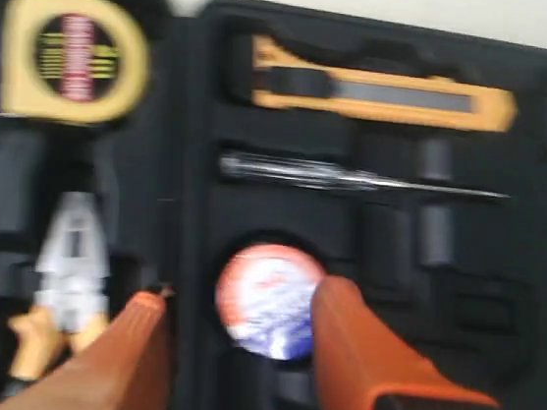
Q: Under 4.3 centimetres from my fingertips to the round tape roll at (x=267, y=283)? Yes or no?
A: no
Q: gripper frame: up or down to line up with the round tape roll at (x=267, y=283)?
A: down
